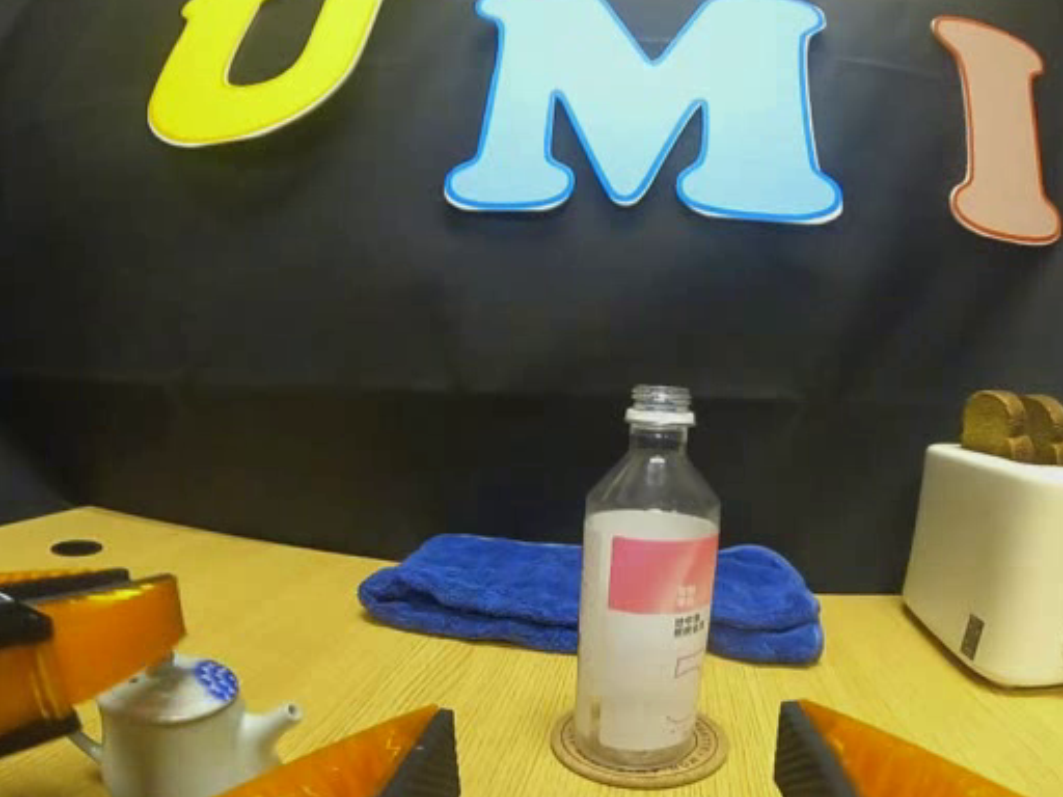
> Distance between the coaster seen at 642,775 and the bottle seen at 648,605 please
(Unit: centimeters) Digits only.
10.0
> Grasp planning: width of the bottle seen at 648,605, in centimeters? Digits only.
5.1
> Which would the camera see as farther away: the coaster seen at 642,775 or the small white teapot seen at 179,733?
coaster
